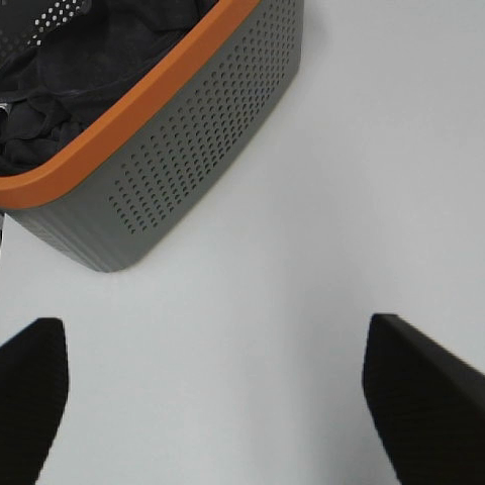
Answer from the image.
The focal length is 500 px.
- How far apart sideways are the gripper tips and the dark charcoal towel at (76, 76), and in what direction?
- left: 12.9 centimeters
- remaining TCP advance to the dark charcoal towel at (76, 76)?
- around 40.7 centimeters
- up or down in the picture so the gripper points at the dark charcoal towel at (76, 76)
- up
